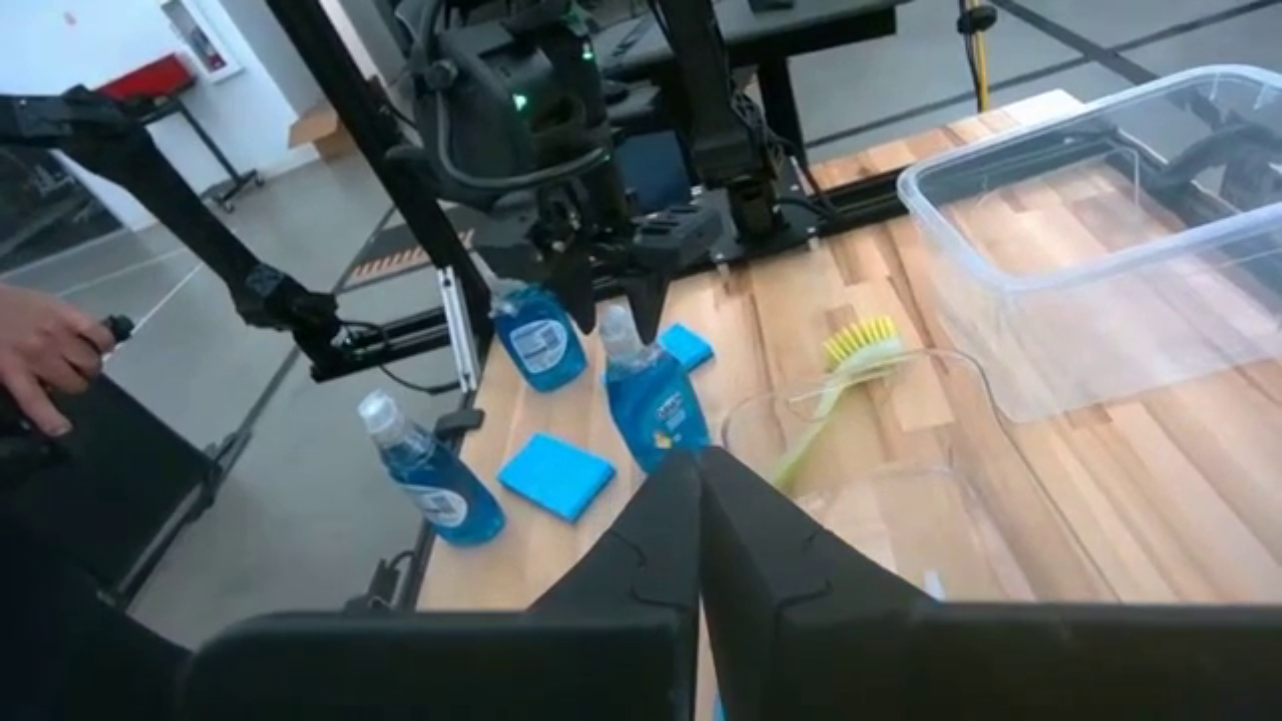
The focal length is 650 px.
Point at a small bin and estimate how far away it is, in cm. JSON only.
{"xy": [1096, 217], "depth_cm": 61.5}
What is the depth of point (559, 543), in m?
0.551
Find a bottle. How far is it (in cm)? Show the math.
Location: (455, 501)
Edges: (404, 490), (447, 451)
Span in the image = √((447 − 404)² + (490 − 451)²) = 58 px
True span ≈ 4.7 cm
Distance from the camera = focal length × true span / span in the image = 650 × 4.7 / 58 = 52.7 cm
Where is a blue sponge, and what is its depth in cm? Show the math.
Location: (553, 471)
Edges: (538, 505), (570, 447)
Span in the image = √((570 − 538)² + (505 − 447)²) = 66 px
True span ≈ 6.2 cm
Distance from the camera = focal length × true span / span in the image = 650 × 6.2 / 66 = 61.1 cm
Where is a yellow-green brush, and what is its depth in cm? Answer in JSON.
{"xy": [866, 341], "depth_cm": 56.5}
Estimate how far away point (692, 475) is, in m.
0.091
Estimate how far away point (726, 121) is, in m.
0.663
